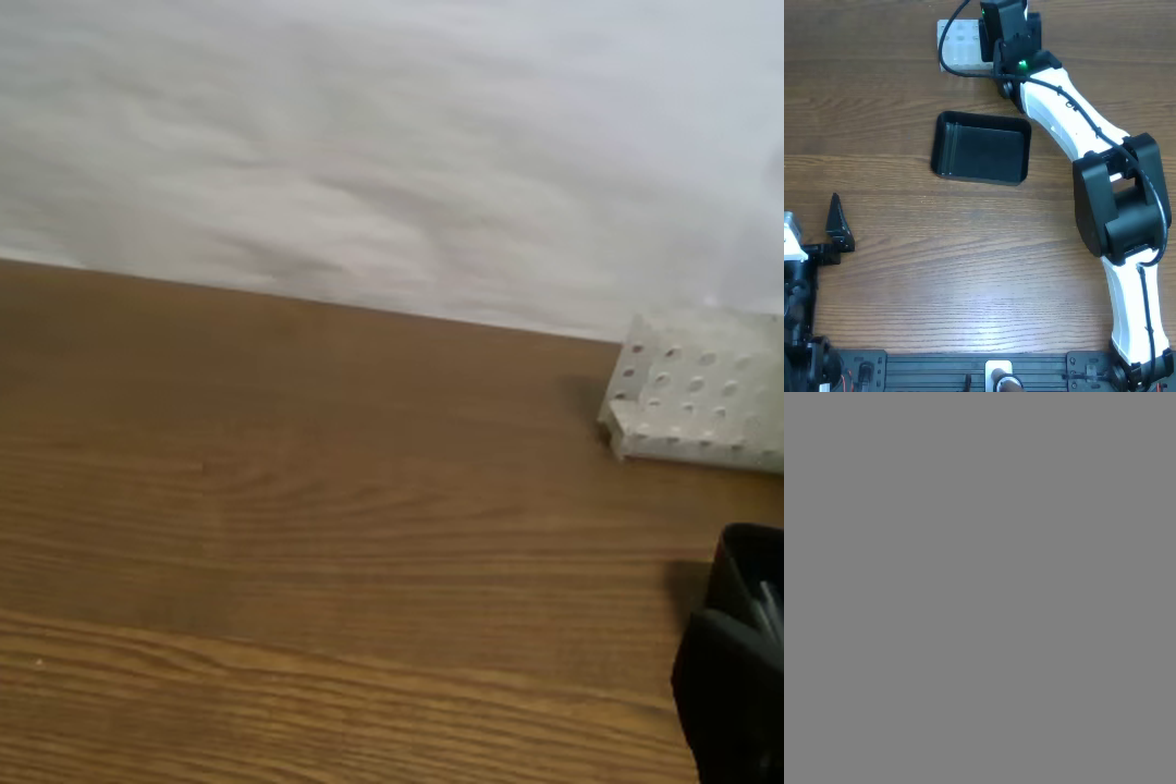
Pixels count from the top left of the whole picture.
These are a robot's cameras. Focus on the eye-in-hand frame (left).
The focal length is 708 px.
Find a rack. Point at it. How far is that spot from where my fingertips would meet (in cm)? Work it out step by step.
Where the fingertips would meet: at (328, 655), depth ≈ 9.6 cm
Rack: at (767, 397), depth ≈ 45.4 cm
Ahead = object depth − fingertip depth = 45.4 − 9.6 = 35.8 cm
Right of the fingertips ≈ 28.5 cm
Down from the fingertips ≈ -3.3 cm
Total distance = √(ahead² + right² + down²) = √(35.8² + 28.5² + (-3.3)²) = 45.9 cm
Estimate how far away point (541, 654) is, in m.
0.322
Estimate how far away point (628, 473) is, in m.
0.460
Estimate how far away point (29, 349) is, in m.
0.514
